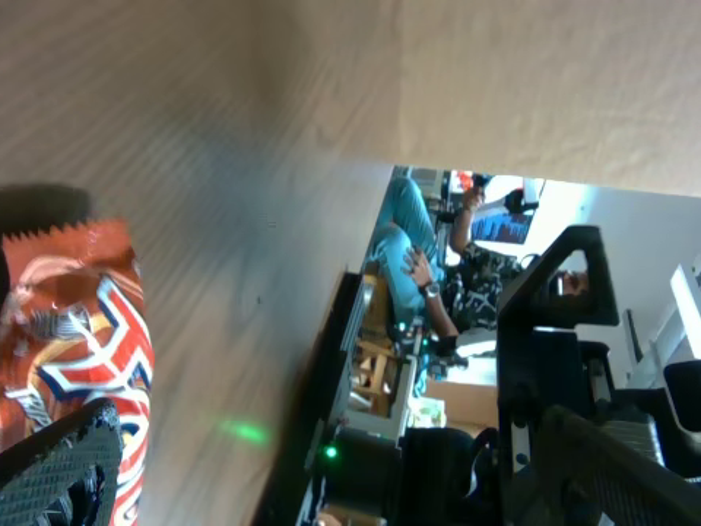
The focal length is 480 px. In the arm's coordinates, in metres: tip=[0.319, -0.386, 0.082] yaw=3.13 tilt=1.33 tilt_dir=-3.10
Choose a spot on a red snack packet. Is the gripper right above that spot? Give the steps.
Red snack packet: at (75, 357)
Where the gripper would land: (45, 376)
Gap right in the picture ~ 0.004 m
Gap up in the picture ~ 0.004 m
Picture right, in the arm's axes = (cos(yaw), sin(yaw)) = (cos(3.13), sin(3.13)) = (-1.000, 0.012)
Picture up, in the arm's axes = (-sin(yaw), cos(yaw)) = (-0.012, -1.000)
Move = gap right * picture right + gap up * picture up = 0.004 * (-1.000, 0.012) + 0.004 * (-0.012, -1.000) = (-0.004, -0.004) m
New position = tip + move = (0.319, -0.386) + (-0.004, -0.004) = (0.315, -0.390) m
Distance to move = sqrt((-0.004)**2 + (-0.004)**2) = 0.006 m
Lined up (within 0.02 m)? 0.006 < 0.02, so yes
